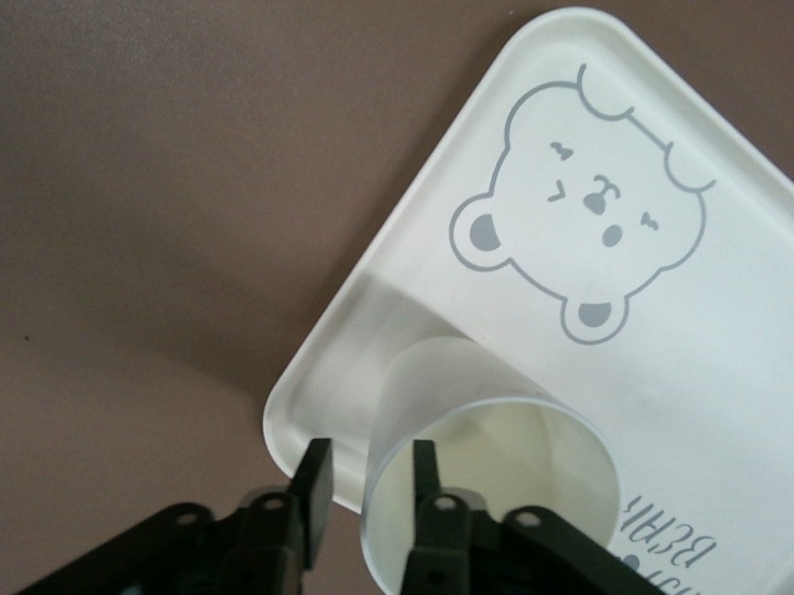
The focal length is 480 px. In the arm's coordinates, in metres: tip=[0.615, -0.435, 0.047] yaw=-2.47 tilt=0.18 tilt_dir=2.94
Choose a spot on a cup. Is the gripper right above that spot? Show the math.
Cup: at (496, 434)
Spot straight below the gripper: (370, 484)
Error right in the picture: about 0.057 m
Error up in the picture: about -0.007 m (measured parallel to the ground, though from here the point appears above the landing spot)
Picture right, in the arm's axes = (cos(yaw), sin(yaw)) = (cos(-2.47), sin(-2.47)) = (-0.783, -0.622)
Picture up, in the arm's axes = (-sin(yaw), cos(yaw)) = (0.622, -0.783)
Move = error right * picture right + error up * picture up = 0.057 * (-0.783, -0.622) + (-0.007) * (0.622, -0.783) = (-0.049, -0.030) m
Target = tip + move = (0.615, -0.435) + (-0.049, -0.030) = (0.566, -0.465) m
Length of the move = sqrt((-0.049)^2 + (-0.030)^2) = 0.057 m
Lined up (within 0.02 m)? 0.057 >= 0.02, so no
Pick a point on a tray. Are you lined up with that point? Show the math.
Tray: at (744, 373)
Spot straight below the gripper: (370, 484)
Error right in the picture: about 0.183 m
Error up in the picture: about 0.009 m
Picture right, in the arm's axes = (cos(yaw), sin(yaw)) = (cos(-2.47), sin(-2.47)) = (-0.783, -0.622)
Picture up, in the arm's axes = (-sin(yaw), cos(yaw)) = (0.622, -0.783)
Move = error right * picture right + error up * picture up = 0.183 * (-0.783, -0.622) + 0.009 * (0.622, -0.783) = (-0.138, -0.121) m
Target = tip + move = (0.615, -0.435) + (-0.138, -0.121) = (0.477, -0.556) m
Length of the move = sqrt((-0.138)^2 + (-0.121)^2) = 0.184 m
Lined up (within 0.02 m)? 0.184 >= 0.02, so no
